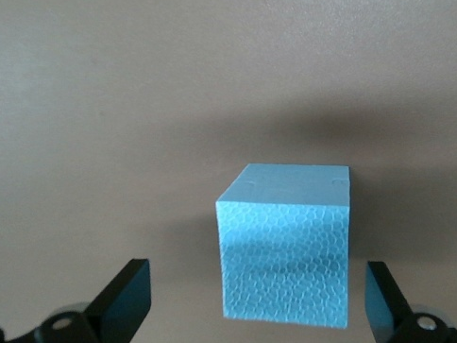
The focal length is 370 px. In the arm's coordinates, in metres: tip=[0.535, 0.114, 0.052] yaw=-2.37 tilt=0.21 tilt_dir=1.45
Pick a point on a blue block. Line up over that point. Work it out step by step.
Blue block: at (284, 253)
Where the gripper would land: (259, 268)
Gap right in the image ~ 0.013 m
Gap up in the image ~ 0.009 m
Image right, in the arm's axes = (cos(yaw), sin(yaw)) = (cos(-2.37), sin(-2.37)) = (-0.717, -0.697)
Image up, in the arm's axes = (-sin(yaw), cos(yaw)) = (0.697, -0.717)
Move = gap right * image right + gap up * image up = 0.013 * (-0.717, -0.697) + 0.009 * (0.697, -0.717) = (-0.003, -0.016) m
Goal = tip + move = (0.535, 0.114) + (-0.003, -0.016) = (0.532, 0.098) m
Distance to move = sqrt((-0.003)**2 + (-0.016)**2) = 0.016 m
Lined up already (within 0.02 m)? 0.016 < 0.02, so yes
